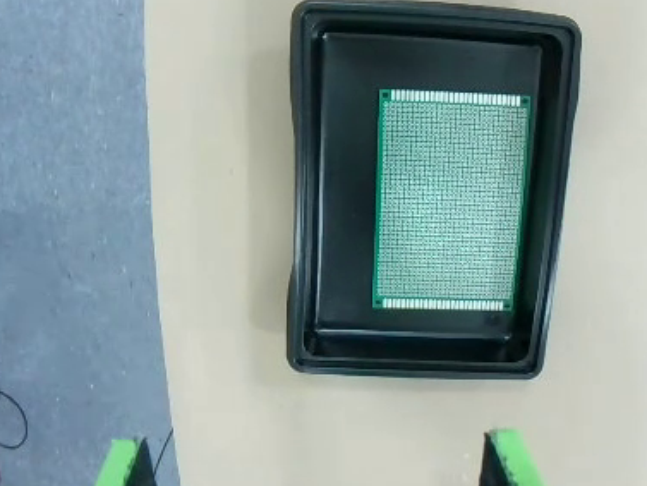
Prompt: Could you estimate how far the point at (323, 43) is from the camera? Reply in plain English.
Response: Somewhere near 290 mm.

Prompt: How far off is the point at (242, 59) from whoever took this picture? Reply in plain English.
Response: I'd say 299 mm.

Prompt: how far away is the point at (551, 243) from the point at (574, 103)
Reply in plain English.
Response: Somewhere around 70 mm.

Prompt: From the camera, how far is the point at (610, 19)? Reply in plain English.
Response: I'd estimate 301 mm.

Prompt: Is the point at (551, 243) more distant from the camera than 400 mm? Answer yes or no.
Response: no

